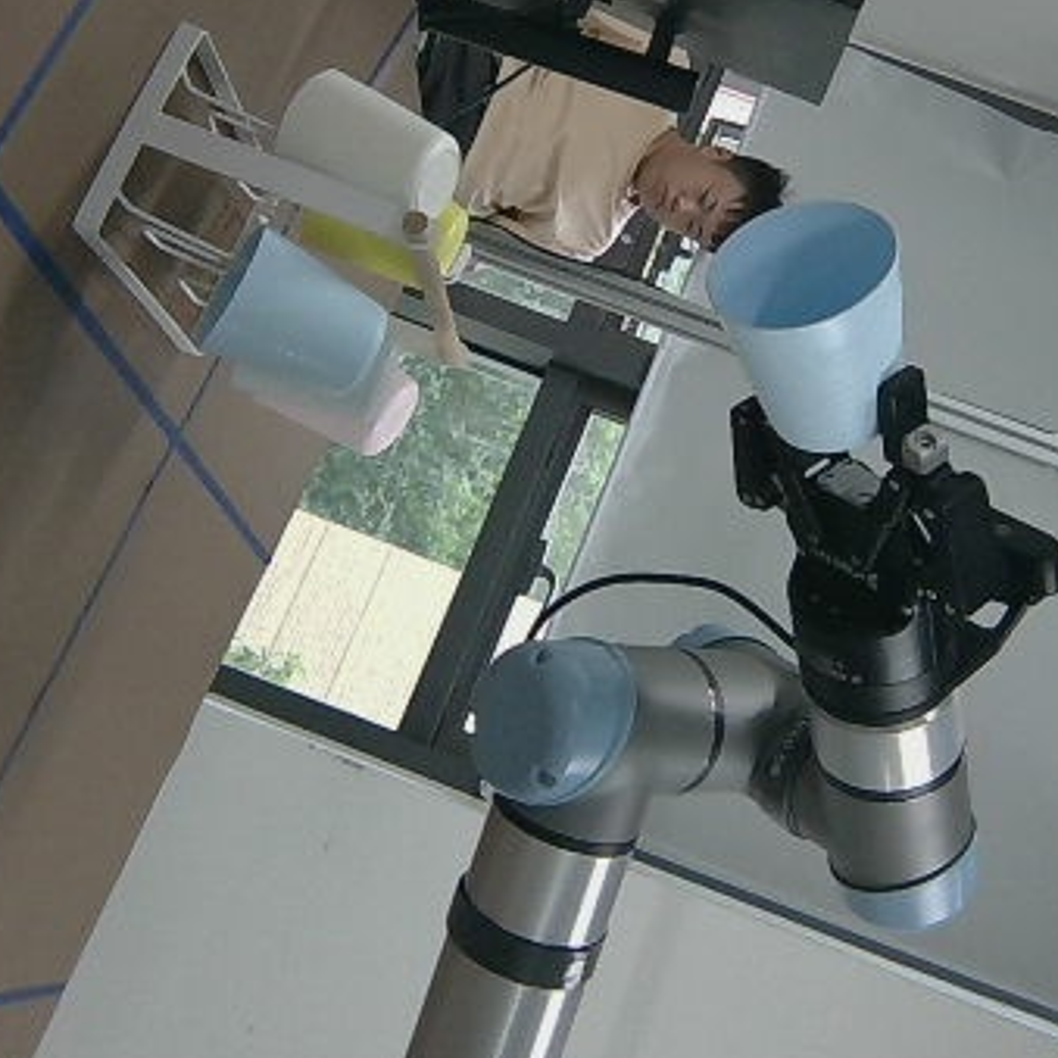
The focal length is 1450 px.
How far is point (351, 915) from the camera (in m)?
2.28
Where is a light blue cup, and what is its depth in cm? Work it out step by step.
Location: (809, 276)
Opposite edges: (805, 204), (805, 447)
Span in the image = 447 − 204 = 243 px
Physical span ≈ 12.0 cm
Depth = focal length × physical span ÷ span in the image = 1450 × 12.0 ÷ 243 = 71.6 cm
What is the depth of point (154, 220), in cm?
79.7
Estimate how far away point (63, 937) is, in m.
1.19
